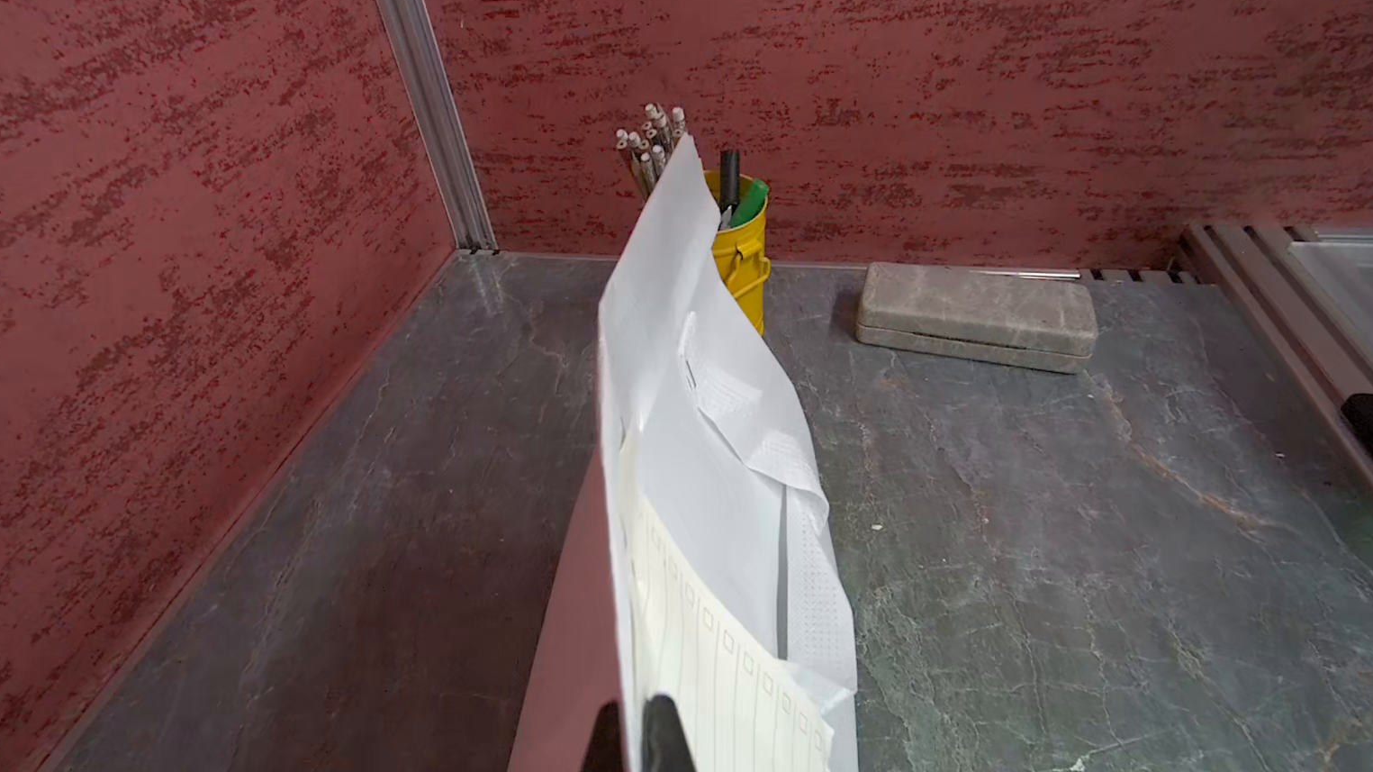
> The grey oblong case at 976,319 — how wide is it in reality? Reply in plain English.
The grey oblong case at 976,319 is approximately 7.3 centimetres in width.
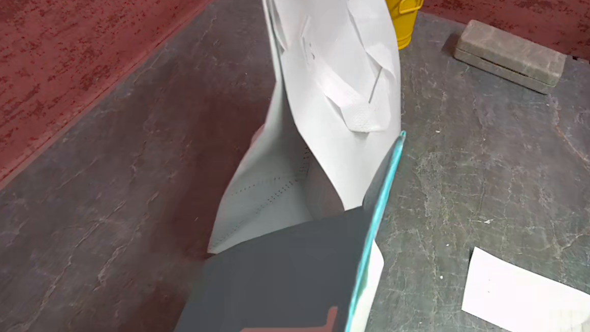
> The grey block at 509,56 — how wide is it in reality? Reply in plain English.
The grey block at 509,56 is approximately 7.2 centimetres in width.
